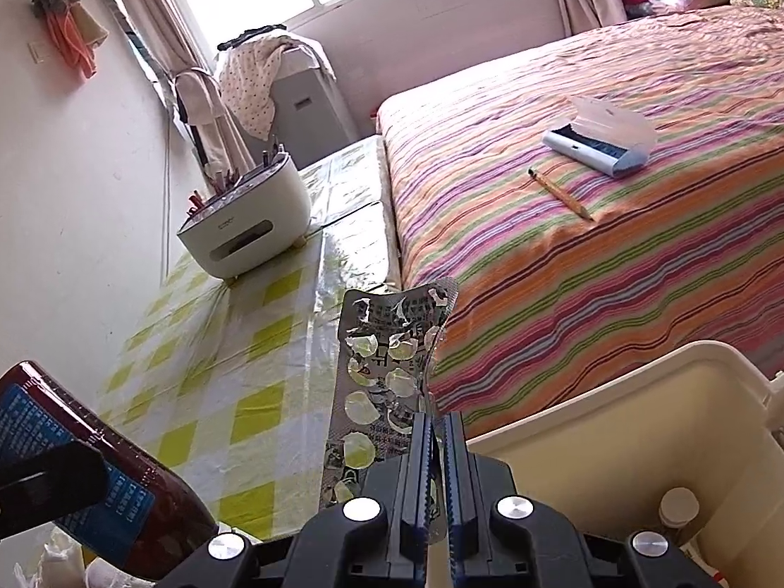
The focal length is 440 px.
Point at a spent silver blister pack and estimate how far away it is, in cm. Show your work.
Position in the image: (386, 371)
Opposite edges: (336, 381), (426, 401)
Size in the image = √((426 − 336)² + (401 − 381)²) = 92 px
True size ≈ 3.2 cm
Distance from the camera = focal length × true size / size in the image = 440 × 3.2 / 92 = 15.3 cm
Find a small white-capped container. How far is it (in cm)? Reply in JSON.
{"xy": [679, 505], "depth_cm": 28.8}
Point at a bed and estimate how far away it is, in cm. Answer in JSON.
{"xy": [718, 174], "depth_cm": 36.0}
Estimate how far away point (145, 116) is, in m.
1.246
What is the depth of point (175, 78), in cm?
138.2
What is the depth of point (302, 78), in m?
1.891
